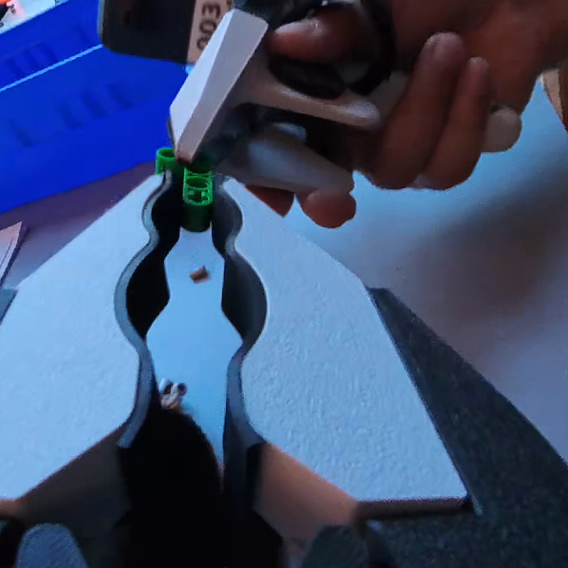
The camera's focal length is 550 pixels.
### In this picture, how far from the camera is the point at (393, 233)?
29.0 cm.

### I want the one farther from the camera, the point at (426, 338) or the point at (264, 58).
The point at (264, 58).

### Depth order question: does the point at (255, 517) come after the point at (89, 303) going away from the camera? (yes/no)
Yes.

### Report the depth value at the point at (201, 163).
14.4 cm.

